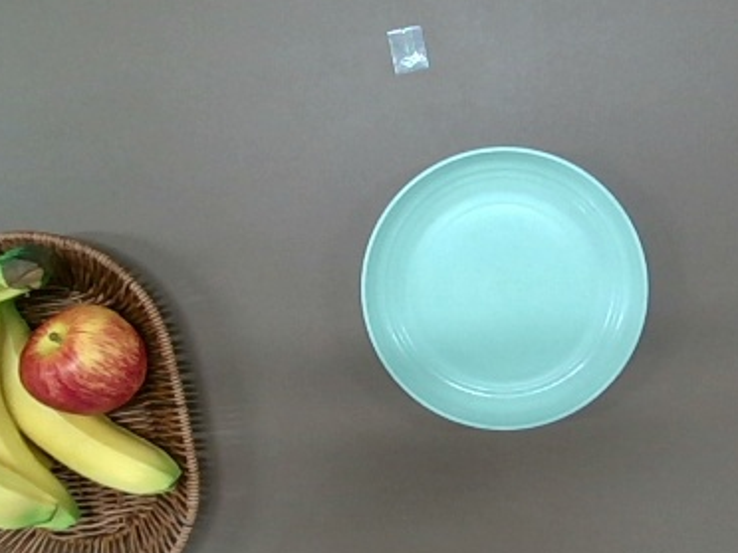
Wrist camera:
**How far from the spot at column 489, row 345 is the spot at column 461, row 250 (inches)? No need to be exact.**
3 in

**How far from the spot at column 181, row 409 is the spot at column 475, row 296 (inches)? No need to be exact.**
9 in

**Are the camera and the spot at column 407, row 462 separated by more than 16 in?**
yes

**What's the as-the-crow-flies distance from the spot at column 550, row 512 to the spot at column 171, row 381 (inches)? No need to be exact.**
12 in

